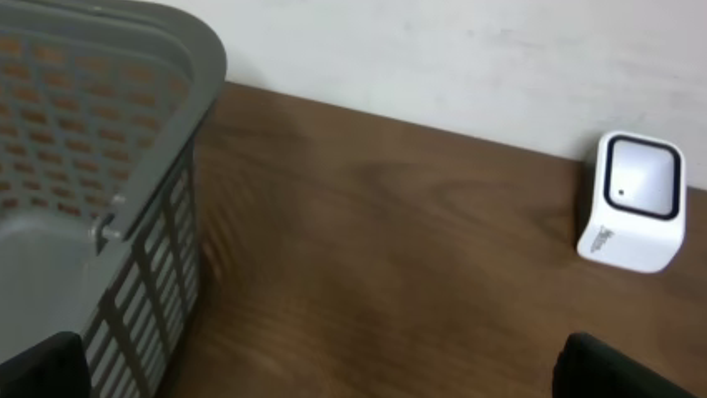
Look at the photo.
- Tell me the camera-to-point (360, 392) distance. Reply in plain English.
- Its depth is about 48 centimeters.
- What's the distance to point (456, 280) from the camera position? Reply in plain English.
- I'd estimate 56 centimeters.
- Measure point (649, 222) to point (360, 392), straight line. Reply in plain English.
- Roughly 32 centimeters.
